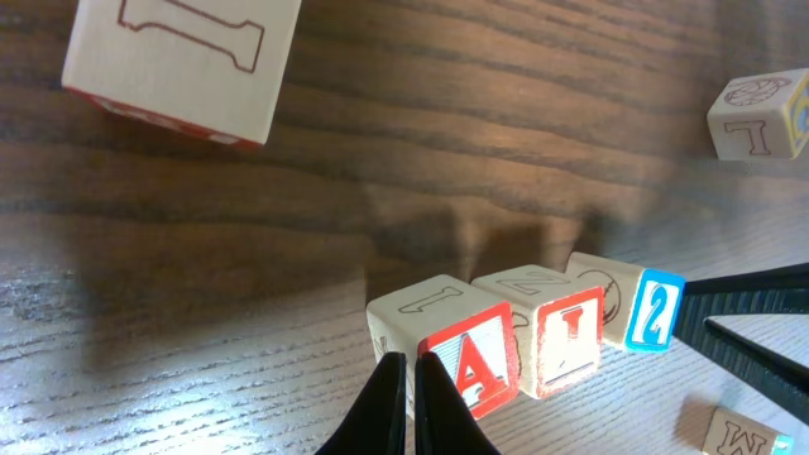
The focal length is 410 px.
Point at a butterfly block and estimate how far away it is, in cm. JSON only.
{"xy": [641, 290], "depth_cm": 13.7}
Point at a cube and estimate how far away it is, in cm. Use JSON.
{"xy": [558, 302], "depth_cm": 11.7}
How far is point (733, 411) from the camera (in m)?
0.248
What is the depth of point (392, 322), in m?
0.105
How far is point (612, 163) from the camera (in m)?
0.168
